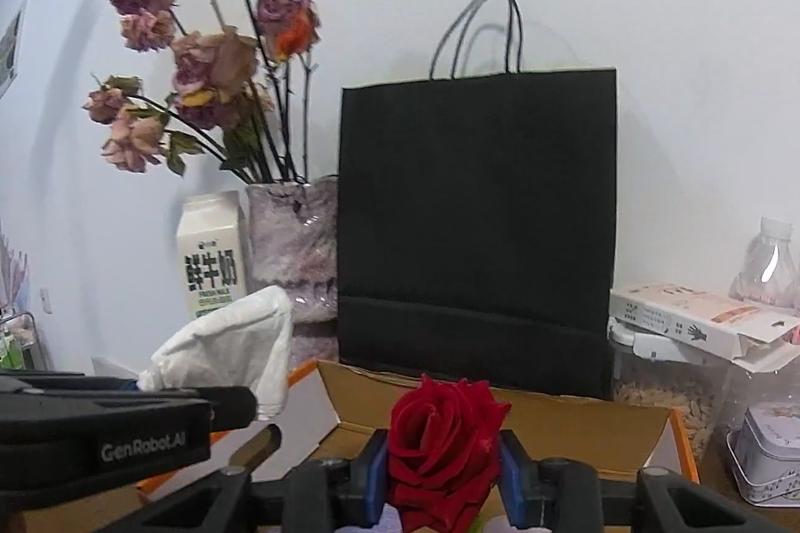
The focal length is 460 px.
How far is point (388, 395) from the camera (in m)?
0.413
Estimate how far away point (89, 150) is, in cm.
74.5
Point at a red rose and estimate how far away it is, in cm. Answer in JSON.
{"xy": [444, 468], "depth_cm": 12.5}
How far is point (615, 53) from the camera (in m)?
0.363
